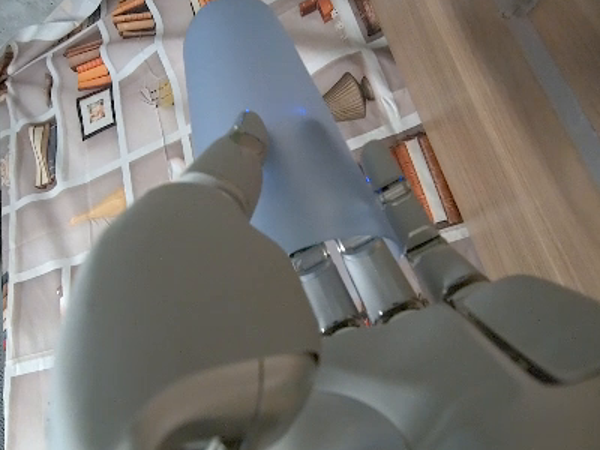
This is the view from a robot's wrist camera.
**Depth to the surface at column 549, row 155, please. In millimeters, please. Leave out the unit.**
234

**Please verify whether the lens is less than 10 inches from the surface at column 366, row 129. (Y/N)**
N

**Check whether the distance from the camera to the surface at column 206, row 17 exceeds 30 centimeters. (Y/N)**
N

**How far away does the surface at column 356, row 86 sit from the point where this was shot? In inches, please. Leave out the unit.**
21.7

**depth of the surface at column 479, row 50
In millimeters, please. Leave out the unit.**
282

